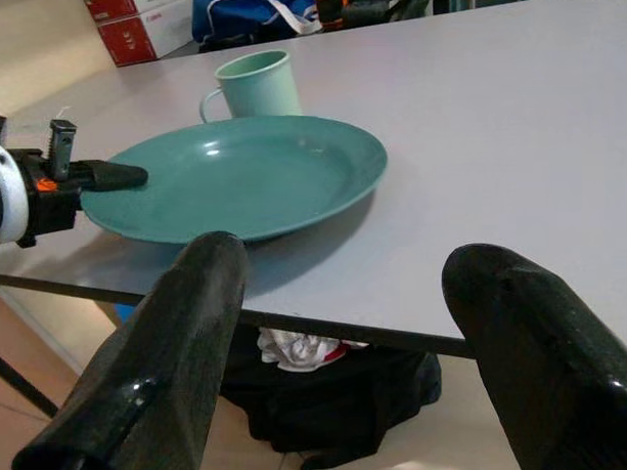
measured depth of the spot at pixel column 102, row 41	1033 mm
the spot at pixel column 169, row 182 depth value	358 mm
real distance the spot at pixel column 102, row 41 to the spot at pixel column 162, row 297	1198 mm
the spot at pixel column 277, row 8 range from camera	879 mm
far object the spot at pixel column 538, row 226 vs the spot at pixel column 396, row 400	the spot at pixel column 396, row 400
line length the spot at pixel column 528, row 203 to the spot at pixel column 277, row 8	808 mm
estimated 3D distance, the spot at pixel column 538, row 226 to the spot at pixel column 169, row 182	285 mm
